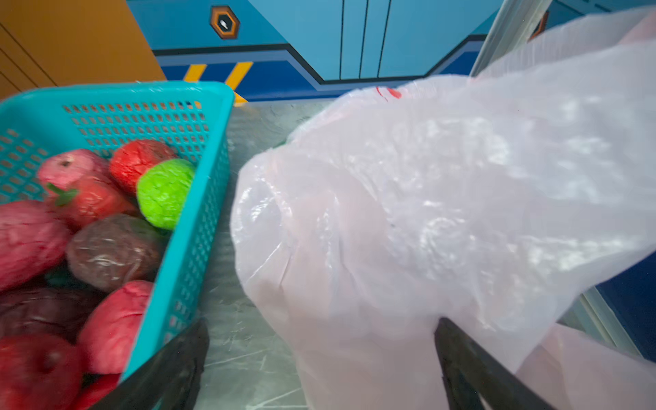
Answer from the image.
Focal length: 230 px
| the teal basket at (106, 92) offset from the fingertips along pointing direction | 23.7 centimeters |
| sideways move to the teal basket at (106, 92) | left: 26.2 centimeters |
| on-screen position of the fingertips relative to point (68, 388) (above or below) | above |
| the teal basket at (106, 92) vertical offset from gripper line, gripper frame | up: 7.4 centimeters |
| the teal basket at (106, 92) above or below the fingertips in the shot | above |
